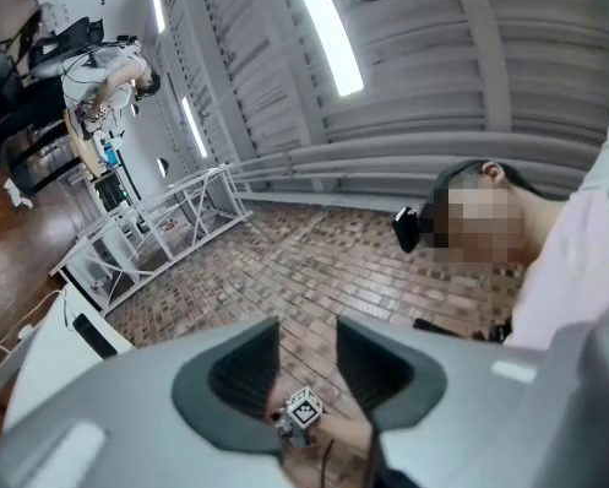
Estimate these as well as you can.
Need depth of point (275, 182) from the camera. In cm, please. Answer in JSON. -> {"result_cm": 263.8}
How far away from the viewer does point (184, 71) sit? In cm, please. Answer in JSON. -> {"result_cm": 229.2}
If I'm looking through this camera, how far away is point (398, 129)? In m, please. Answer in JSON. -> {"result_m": 1.337}
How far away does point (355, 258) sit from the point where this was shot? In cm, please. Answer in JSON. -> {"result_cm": 104.2}
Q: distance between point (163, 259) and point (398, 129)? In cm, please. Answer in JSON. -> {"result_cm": 250.1}
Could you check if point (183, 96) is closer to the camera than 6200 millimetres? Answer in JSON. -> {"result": true}
